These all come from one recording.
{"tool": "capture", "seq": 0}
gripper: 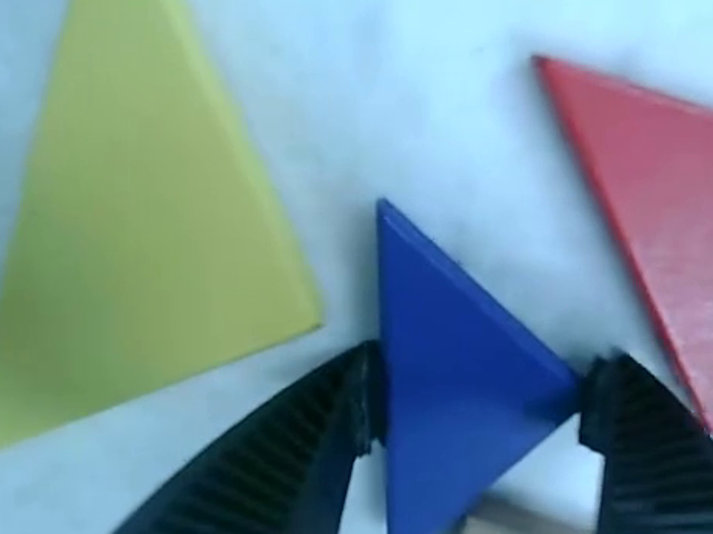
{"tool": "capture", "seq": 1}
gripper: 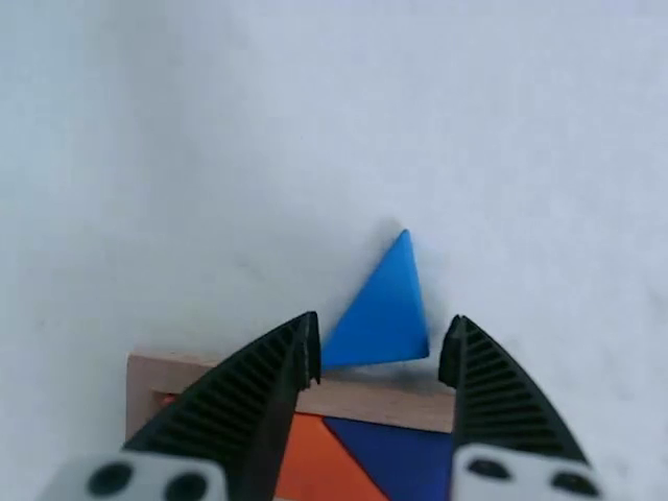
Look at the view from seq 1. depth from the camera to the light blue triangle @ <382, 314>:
140 mm
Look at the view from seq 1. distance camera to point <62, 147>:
161 mm
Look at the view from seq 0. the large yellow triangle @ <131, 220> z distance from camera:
111 mm
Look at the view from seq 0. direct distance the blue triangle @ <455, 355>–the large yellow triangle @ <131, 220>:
55 mm
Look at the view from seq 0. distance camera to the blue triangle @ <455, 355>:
110 mm
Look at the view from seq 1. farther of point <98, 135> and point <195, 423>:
point <98, 135>
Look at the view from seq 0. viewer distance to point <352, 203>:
110 mm
